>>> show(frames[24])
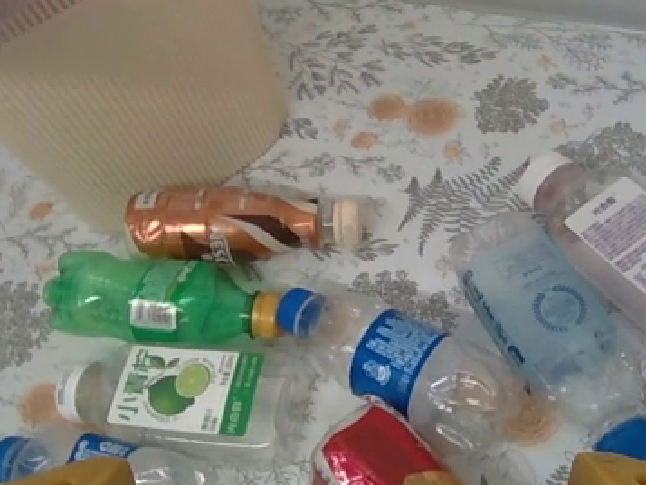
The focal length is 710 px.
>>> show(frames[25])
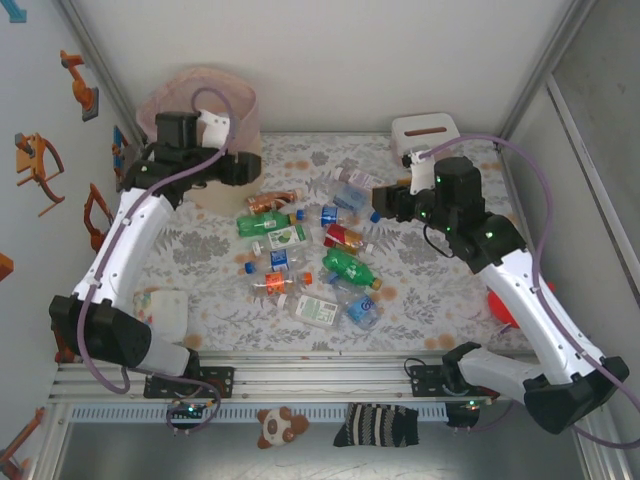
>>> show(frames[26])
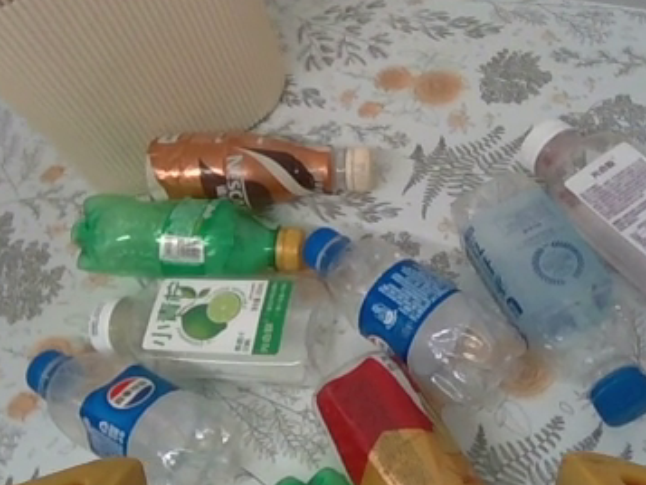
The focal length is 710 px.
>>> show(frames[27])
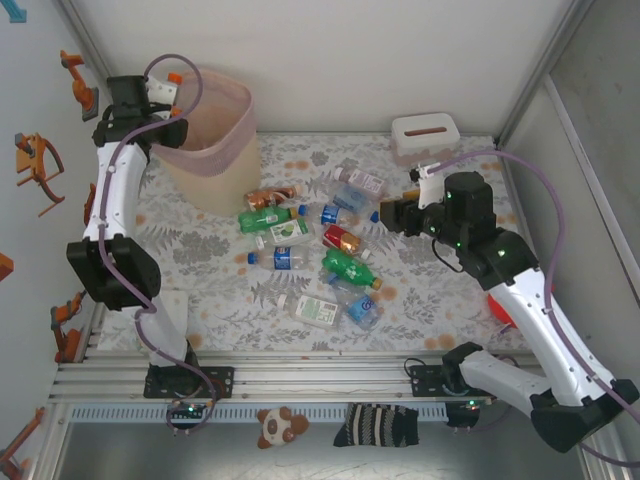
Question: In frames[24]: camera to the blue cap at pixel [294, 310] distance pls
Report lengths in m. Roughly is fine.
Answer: That's 0.45 m.

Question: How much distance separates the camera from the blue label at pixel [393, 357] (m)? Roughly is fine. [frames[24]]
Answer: Roughly 0.40 m from the viewpoint.

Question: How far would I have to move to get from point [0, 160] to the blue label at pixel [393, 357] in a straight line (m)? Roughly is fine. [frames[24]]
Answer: It comes to 0.47 m.

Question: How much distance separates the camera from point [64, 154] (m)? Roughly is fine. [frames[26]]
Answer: That's 0.56 m.

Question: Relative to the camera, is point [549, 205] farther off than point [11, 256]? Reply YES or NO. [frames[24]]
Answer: NO.

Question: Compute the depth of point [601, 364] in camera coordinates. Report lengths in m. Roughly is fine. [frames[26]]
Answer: 0.38 m from the camera.

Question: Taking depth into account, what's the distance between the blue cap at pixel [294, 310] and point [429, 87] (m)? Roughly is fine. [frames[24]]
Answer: Around 0.24 m, point to point.

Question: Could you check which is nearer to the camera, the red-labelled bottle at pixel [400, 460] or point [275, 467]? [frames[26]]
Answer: Should be the red-labelled bottle at pixel [400, 460].

